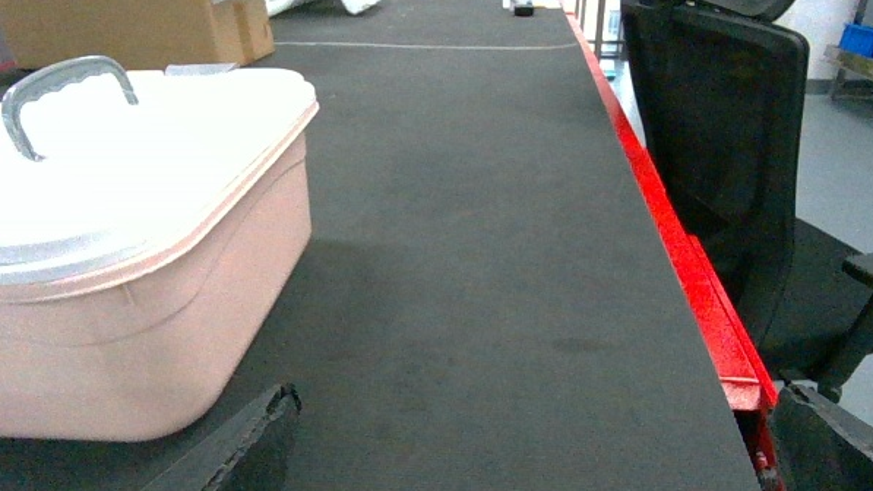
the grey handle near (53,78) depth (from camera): 36.6cm
